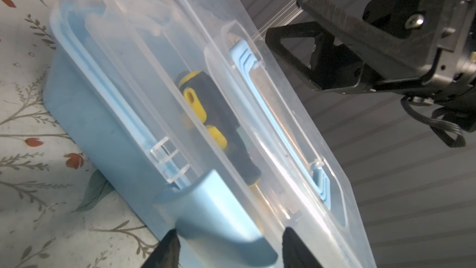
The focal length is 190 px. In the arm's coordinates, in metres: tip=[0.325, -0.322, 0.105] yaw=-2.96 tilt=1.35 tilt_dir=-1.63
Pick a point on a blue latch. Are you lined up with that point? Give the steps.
Blue latch: at (216, 218)
Where the gripper would land if lowered vertically: (228, 240)
Error right in the image: about -0.020 m
Error up in the image: about 0.001 m
Image right, in the arm's axes = (cos(yaw), sin(yaw)) = (cos(-2.96), sin(-2.96)) = (-0.984, -0.181)
Image up, in the arm's axes = (-sin(yaw), cos(yaw)) = (0.181, -0.984)
Move = error right * image right + error up * image up = -0.020 * (-0.984, -0.181) + 0.001 * (0.181, -0.984) = (0.020, 0.003) m
Goal = tip + move = (0.325, -0.322) + (0.020, 0.003) = (0.345, -0.319) m
Distance to move = sqrt(0.020^2 + 0.003^2) = 0.02022 m
Lined up (within 0.02 m)? 0.02022 >= 0.02, so no
